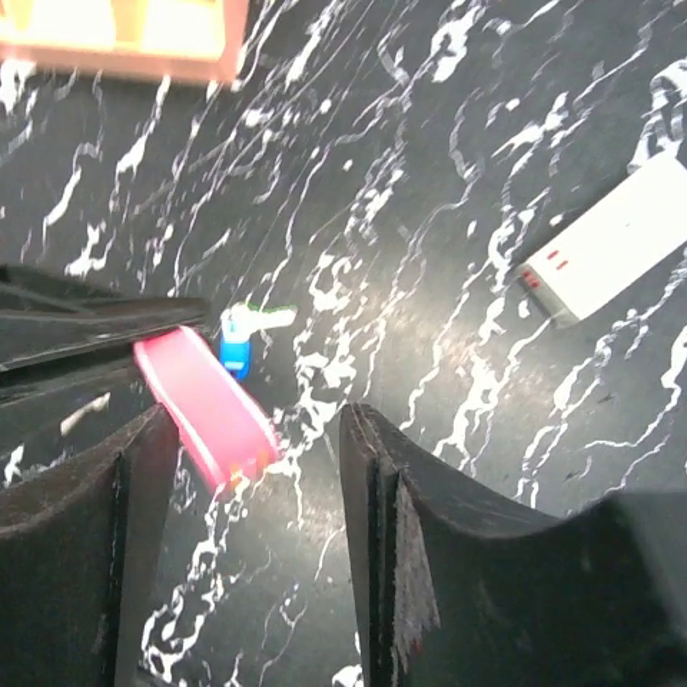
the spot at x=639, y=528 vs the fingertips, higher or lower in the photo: lower
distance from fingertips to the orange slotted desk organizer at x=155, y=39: 0.402 meters
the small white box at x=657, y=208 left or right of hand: right
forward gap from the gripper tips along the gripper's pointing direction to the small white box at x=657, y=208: 0.213 meters
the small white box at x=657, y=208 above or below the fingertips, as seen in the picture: above
